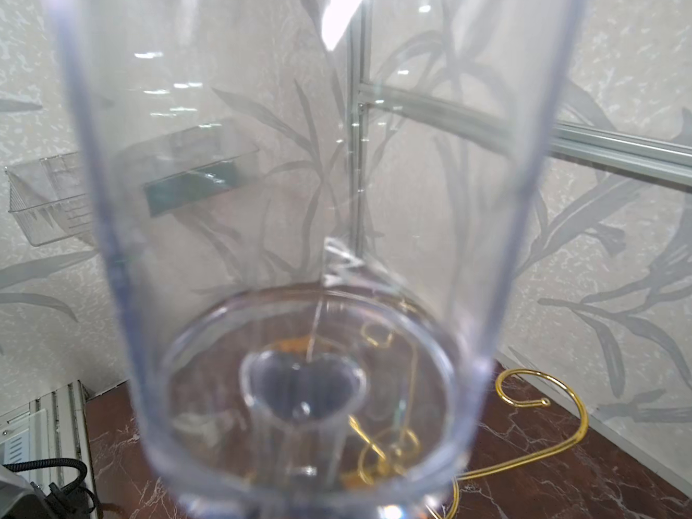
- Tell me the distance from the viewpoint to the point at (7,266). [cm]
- 50.2 cm.
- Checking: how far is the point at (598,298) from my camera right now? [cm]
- 58.8 cm.
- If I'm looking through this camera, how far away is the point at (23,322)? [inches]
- 21.5 in.
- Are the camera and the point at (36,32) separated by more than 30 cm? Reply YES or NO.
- YES.
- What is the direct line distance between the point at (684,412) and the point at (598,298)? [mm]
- 173 mm.
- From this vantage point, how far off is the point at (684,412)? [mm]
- 552 mm.
